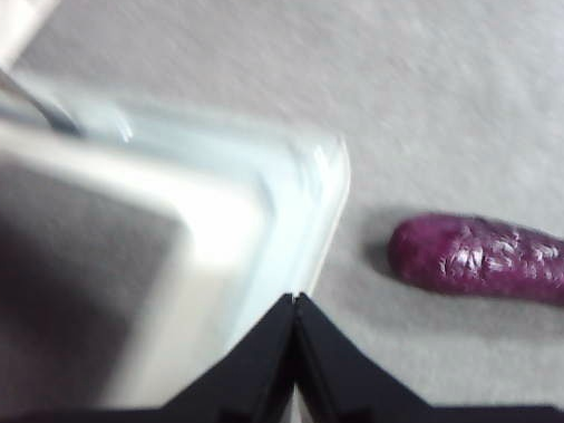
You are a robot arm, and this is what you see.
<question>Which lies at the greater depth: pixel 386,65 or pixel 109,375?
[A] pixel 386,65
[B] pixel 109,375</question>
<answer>[A] pixel 386,65</answer>
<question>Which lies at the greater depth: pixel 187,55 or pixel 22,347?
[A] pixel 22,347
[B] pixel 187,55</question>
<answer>[B] pixel 187,55</answer>
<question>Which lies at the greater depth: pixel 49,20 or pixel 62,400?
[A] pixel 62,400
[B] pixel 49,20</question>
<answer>[B] pixel 49,20</answer>
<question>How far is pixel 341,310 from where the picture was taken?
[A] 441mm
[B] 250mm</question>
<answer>[B] 250mm</answer>
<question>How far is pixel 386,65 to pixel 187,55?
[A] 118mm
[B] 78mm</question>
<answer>[A] 118mm</answer>
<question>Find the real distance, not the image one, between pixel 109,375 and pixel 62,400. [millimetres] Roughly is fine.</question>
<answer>20mm</answer>
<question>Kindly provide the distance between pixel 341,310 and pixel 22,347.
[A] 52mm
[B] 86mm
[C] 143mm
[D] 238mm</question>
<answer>[C] 143mm</answer>
